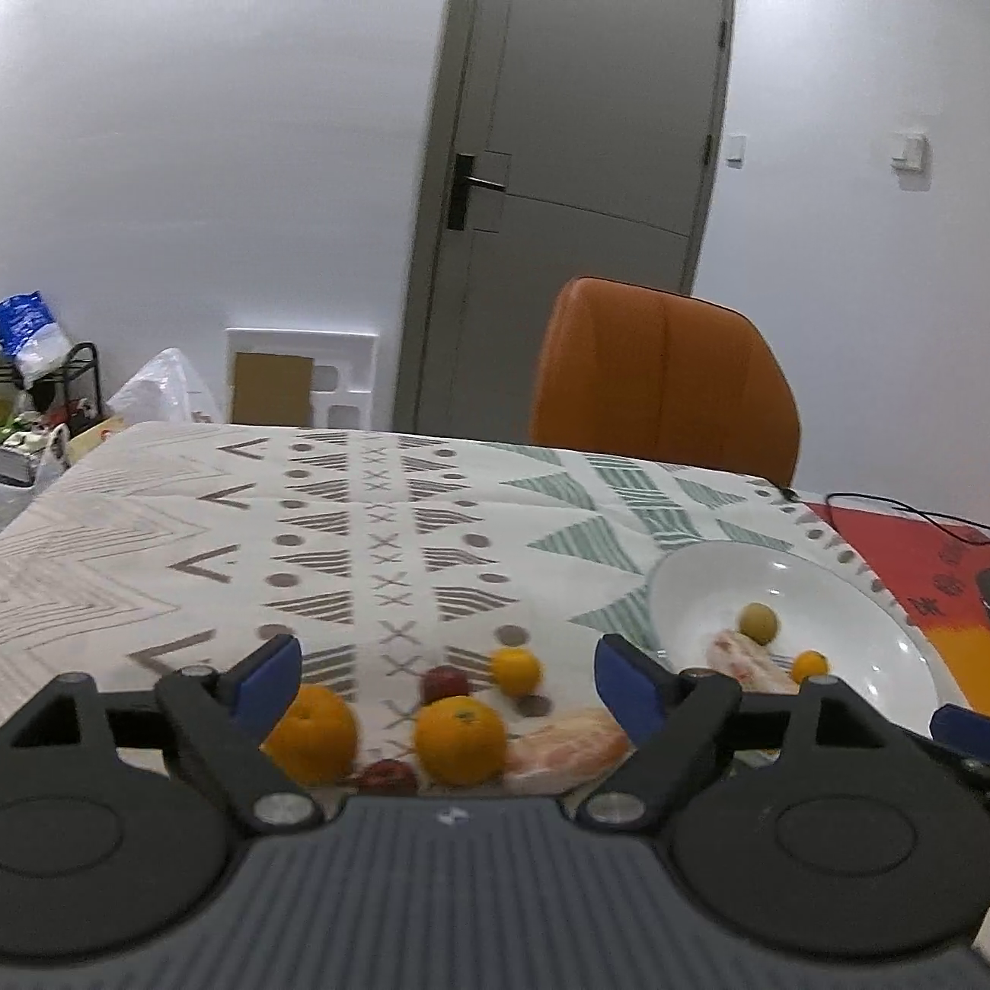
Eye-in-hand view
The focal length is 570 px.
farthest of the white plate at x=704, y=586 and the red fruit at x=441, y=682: The white plate.
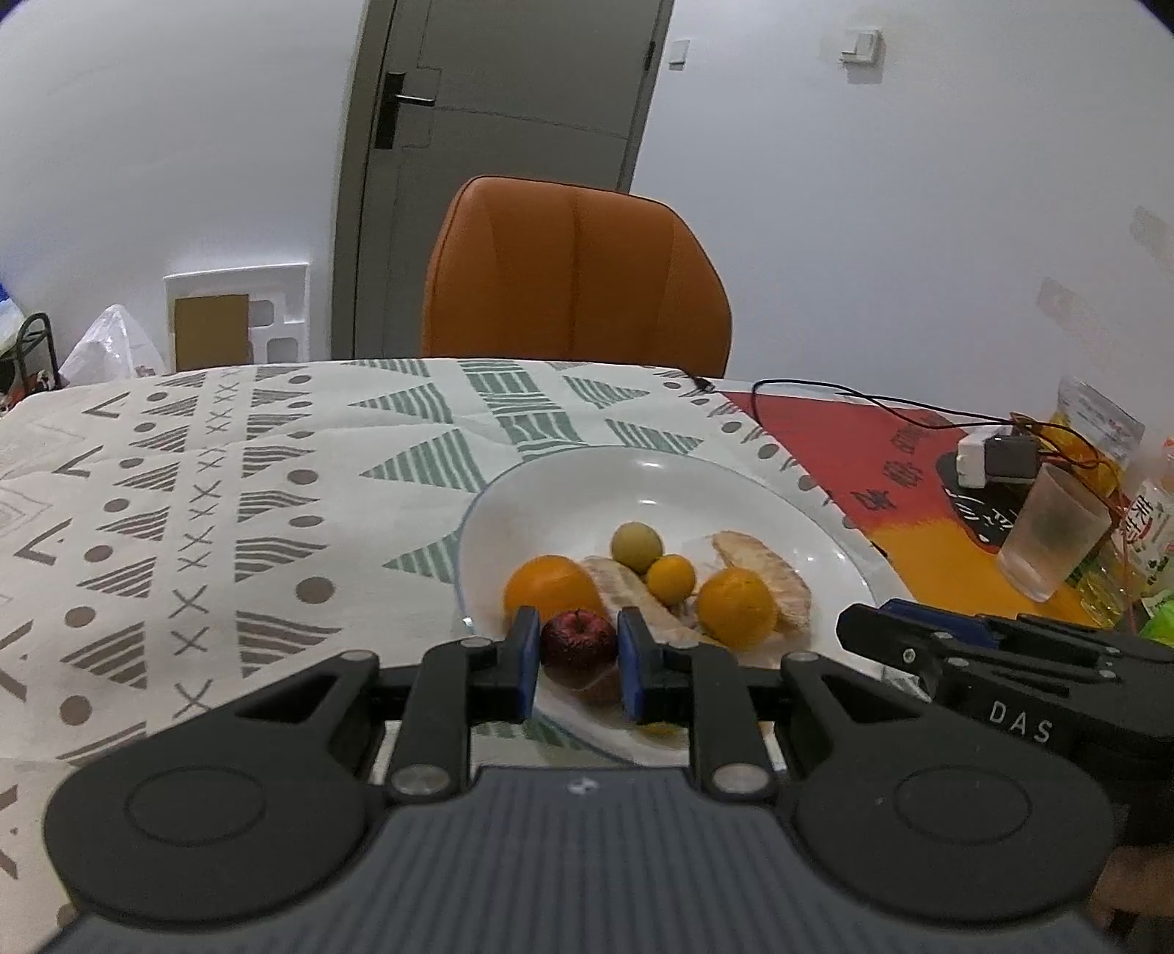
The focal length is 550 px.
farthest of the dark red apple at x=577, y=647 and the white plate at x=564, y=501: The white plate.
